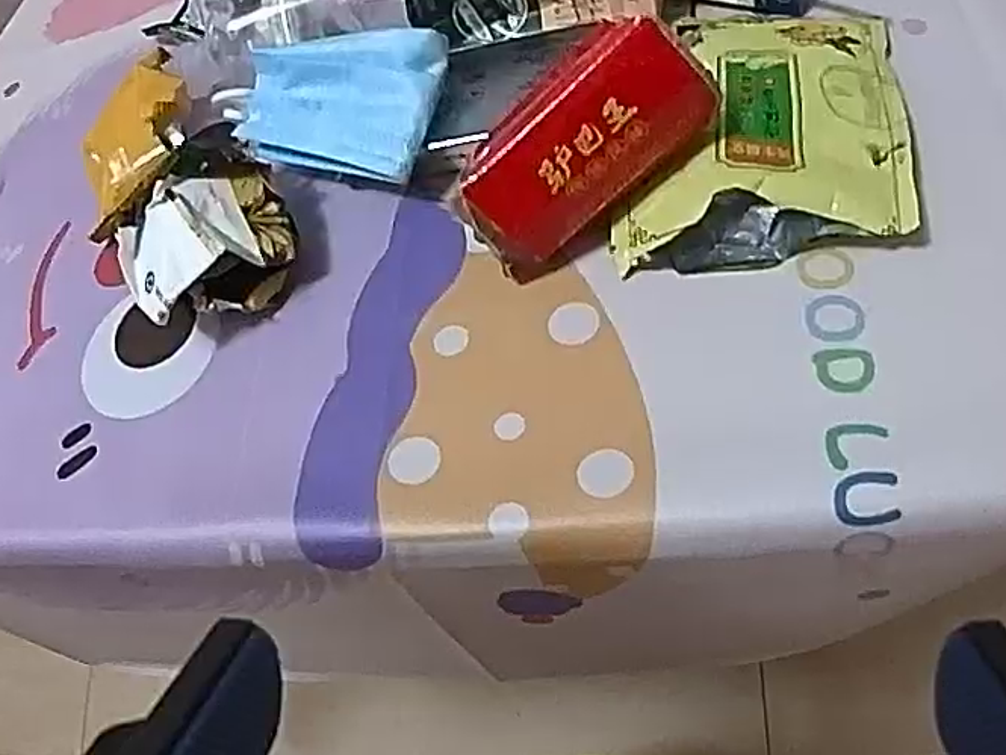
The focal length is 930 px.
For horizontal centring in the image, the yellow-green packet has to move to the left.
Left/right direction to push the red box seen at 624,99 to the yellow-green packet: right.
